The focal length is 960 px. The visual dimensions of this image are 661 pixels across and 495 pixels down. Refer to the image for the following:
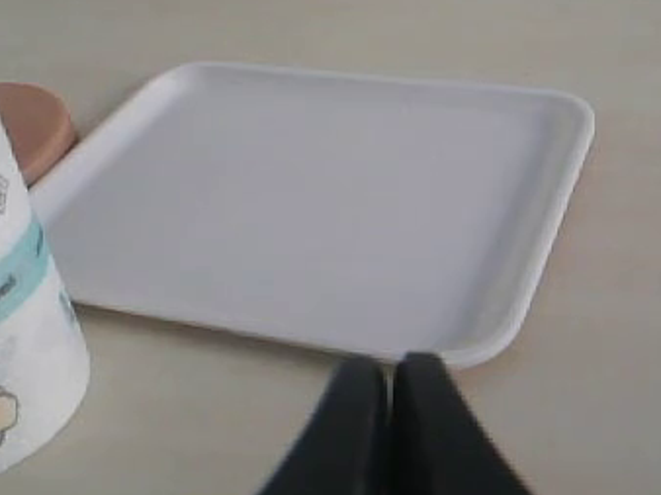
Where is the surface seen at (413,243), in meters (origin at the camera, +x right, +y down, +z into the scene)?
(0.037, -0.002, 0.428)

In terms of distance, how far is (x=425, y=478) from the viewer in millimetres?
89

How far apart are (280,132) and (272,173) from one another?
4.0cm

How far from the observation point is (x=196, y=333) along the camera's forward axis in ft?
1.348

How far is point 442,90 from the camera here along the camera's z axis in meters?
0.519

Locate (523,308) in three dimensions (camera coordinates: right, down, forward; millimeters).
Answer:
(75, 24, 376)

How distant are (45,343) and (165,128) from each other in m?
0.207

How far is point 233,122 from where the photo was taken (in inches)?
21.19

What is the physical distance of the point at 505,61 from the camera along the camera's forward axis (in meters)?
0.546

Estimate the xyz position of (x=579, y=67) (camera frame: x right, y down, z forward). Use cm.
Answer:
(14.0, -10.1, 52.9)

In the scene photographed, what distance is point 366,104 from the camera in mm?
529

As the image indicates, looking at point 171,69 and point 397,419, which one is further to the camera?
point 171,69

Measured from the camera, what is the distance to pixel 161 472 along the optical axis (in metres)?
0.357

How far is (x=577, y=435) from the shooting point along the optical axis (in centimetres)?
33.5

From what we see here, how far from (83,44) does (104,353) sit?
0.317m

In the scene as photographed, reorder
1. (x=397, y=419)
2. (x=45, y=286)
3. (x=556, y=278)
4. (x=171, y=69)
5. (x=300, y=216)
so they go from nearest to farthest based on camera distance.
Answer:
(x=397, y=419)
(x=45, y=286)
(x=556, y=278)
(x=300, y=216)
(x=171, y=69)

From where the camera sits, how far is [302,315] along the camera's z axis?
40.5 cm

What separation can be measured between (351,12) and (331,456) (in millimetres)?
570

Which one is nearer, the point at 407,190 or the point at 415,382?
the point at 415,382

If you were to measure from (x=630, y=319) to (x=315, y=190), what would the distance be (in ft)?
0.556

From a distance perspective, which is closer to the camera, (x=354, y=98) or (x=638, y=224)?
(x=638, y=224)

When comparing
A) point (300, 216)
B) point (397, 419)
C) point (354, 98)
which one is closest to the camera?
point (397, 419)

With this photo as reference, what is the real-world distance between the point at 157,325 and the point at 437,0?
1.051 ft
